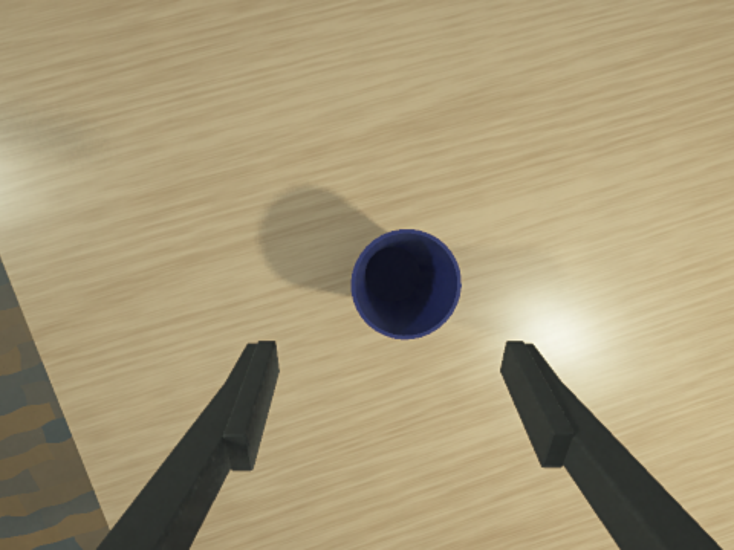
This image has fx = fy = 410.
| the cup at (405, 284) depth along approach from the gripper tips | 20.8cm |
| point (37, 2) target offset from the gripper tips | 26.9cm left / 13.1cm up / 28.4cm forward |
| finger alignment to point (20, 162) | 29.3cm left / 1.5cm up |
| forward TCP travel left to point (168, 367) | 17.2cm |
